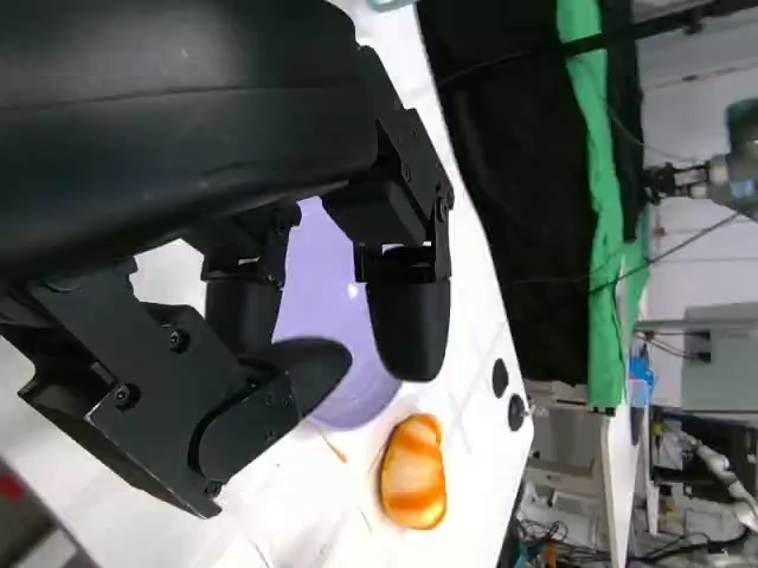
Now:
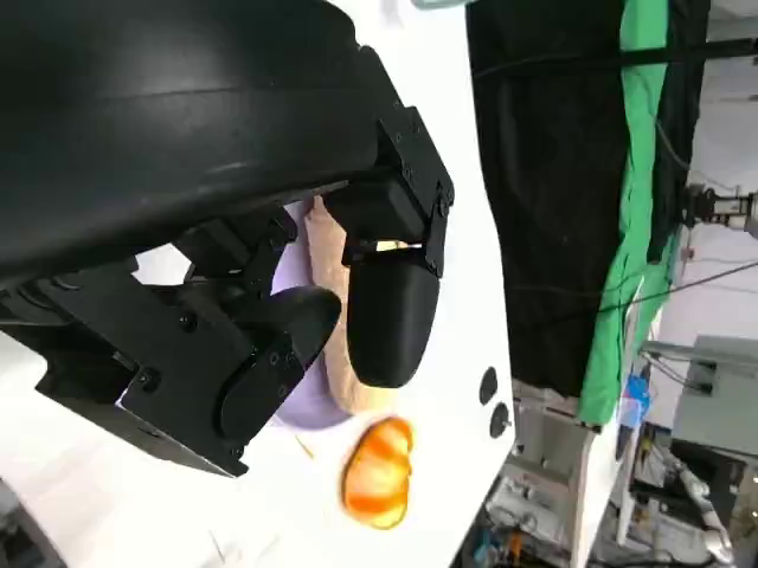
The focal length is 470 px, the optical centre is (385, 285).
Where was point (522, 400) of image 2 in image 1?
[533, 396]
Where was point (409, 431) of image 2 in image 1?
[435, 424]
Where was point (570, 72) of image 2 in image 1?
[519, 70]
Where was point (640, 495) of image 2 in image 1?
[661, 485]
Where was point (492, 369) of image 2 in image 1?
[500, 361]
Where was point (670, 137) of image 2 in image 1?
[621, 118]
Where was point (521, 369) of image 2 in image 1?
[527, 367]
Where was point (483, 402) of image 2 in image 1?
[498, 395]
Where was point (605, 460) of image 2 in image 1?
[624, 445]
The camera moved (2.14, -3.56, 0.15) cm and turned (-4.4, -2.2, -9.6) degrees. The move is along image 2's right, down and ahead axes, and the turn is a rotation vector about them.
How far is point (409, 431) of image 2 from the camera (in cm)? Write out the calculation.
In image 1: (435, 424)
Lens distortion: small
Corrected for the turn = (435, 424) rotated by (4.4, 2.2, 9.6) degrees = (432, 394)
Shift in y = 394 − 431 = -37 px
Pixels from centre = 394 − 285 = 109 px
Depth = (focal length × move down − pixels from centre × move ahead) / shift = (470 × (-3.56) − 109 × 0.15) / (-37) = (-1673.2 − 16.35) / (-37) = -1689.55 / (-37) = 45.7 cm
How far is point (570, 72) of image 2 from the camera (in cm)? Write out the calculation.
In image 1: (519, 70)
Lens distortion: small
Corrected for the turn = (519, 70) rotated by (4.4, 2.2, 9.6) degrees = (583, 50)
Shift in y = 50 − 72 = -22 px
Pixels from centre = 50 − 285 = -235 px
Depth = (focal length × move down − pixels from centre × move ahead) / shift = (470 × (-3.56) − (-235) × 0.15) / (-22) = (-1673.2 − (-35.25)) / (-22) = -1637.95 / (-22) = 74.5 cm
